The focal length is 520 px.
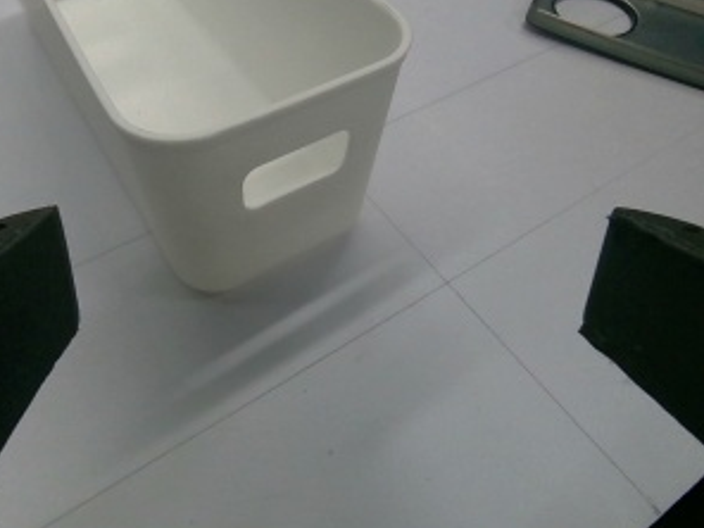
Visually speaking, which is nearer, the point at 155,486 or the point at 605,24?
the point at 155,486

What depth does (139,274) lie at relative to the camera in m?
0.214

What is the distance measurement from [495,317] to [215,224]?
122mm

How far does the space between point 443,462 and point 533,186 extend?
144 mm

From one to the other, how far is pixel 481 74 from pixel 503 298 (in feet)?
0.490

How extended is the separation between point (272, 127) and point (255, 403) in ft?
0.334

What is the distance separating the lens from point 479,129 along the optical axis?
0.927ft

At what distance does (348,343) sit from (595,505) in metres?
0.101

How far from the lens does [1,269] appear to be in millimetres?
64

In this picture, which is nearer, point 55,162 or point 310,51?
point 310,51

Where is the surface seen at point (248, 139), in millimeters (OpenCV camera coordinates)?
(-29, -35, 142)

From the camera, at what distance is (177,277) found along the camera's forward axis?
21.5 cm

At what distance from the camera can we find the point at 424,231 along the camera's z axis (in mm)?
241

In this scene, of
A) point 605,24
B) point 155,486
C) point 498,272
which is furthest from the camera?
point 605,24

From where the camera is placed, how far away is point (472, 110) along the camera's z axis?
0.290 metres

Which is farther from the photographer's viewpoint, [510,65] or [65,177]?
[510,65]

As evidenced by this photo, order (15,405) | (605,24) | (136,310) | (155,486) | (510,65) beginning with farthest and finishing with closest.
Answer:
1. (605,24)
2. (510,65)
3. (136,310)
4. (155,486)
5. (15,405)

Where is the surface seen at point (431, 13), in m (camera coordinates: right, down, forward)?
(0.050, -0.162, 0.341)

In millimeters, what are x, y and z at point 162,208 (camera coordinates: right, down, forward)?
(-61, -18, 161)

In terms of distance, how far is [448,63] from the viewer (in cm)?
31.3

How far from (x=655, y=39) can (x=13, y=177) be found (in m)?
0.379

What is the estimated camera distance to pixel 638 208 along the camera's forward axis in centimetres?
26.1

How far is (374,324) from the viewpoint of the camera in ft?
0.697
